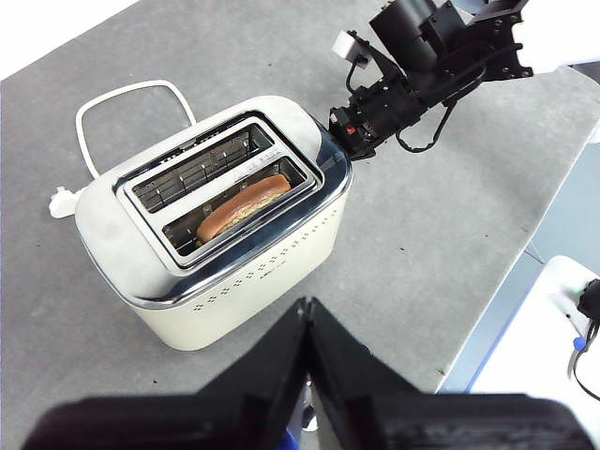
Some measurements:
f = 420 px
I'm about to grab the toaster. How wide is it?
Around 9.7 in.

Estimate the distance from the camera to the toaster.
Around 14.6 in.

